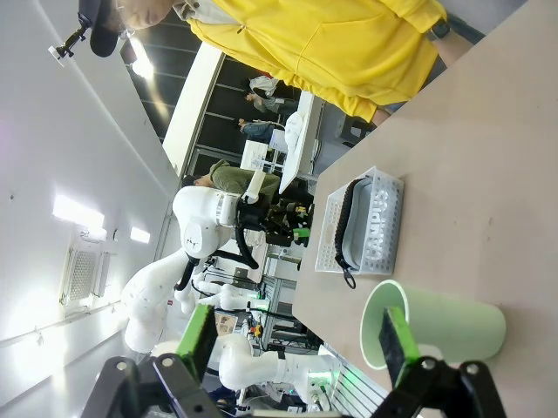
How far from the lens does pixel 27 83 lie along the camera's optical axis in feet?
4.566

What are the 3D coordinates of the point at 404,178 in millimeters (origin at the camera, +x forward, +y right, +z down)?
(604, 255, -76)

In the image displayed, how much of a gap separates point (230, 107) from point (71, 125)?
4235 millimetres

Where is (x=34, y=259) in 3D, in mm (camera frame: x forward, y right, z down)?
(1844, -1837, 328)

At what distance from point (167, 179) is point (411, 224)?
5.097 metres

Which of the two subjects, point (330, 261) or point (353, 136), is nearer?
point (330, 261)

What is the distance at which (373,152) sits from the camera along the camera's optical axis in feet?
2.607

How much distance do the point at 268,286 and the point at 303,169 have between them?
1.037 meters

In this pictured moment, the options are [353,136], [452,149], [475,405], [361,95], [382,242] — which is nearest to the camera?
[475,405]

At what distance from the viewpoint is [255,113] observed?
601.7 cm

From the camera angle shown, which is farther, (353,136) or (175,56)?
(175,56)

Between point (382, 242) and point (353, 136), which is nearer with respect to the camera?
point (382, 242)

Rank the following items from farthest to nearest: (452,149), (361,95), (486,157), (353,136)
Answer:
(353,136), (361,95), (452,149), (486,157)

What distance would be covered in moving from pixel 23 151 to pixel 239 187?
1614 mm

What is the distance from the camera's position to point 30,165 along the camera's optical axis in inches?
65.14

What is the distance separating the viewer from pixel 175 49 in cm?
509.5

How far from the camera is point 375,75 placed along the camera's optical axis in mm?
687

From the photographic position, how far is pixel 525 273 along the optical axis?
27.1cm

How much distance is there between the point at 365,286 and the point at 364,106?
0.486m

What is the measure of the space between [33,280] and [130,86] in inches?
84.39

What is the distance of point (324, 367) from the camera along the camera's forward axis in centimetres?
98.6

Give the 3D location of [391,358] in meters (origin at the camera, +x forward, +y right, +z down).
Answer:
(0.110, 0.044, 0.056)

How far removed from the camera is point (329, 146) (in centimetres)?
341.1
